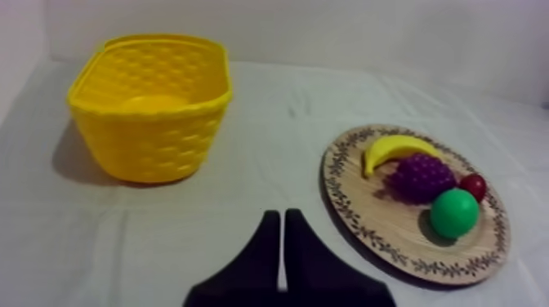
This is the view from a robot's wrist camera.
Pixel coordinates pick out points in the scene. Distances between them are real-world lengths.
need distance point (85, 161) to point (156, 202)
Answer in a sentence.
It comes to 12.8 cm.
Please report the distance between the lens and point (372, 57). Tell me briefly.
73.2 cm, roughly.
Is point (85, 161) in excess of 59 cm from the lens? Return a boolean.
False
please estimate depth for point (95, 266)
Answer in a sentence.
I'd say 26.6 cm.
Point (218, 151) — depth? Answer in a sentence.
It's 43.7 cm away.
Point (95, 266) and point (228, 259): distance? Tell me briefly.
About 14.0 cm apart.
Given point (306, 91) and point (156, 202), return the one closer to the camera. Answer in a sentence.
Point (156, 202) is closer to the camera.
If I'm looking through this camera, how far away is point (228, 259)? Answer in a sentence.
Point (228, 259) sits about 31.0 cm away.
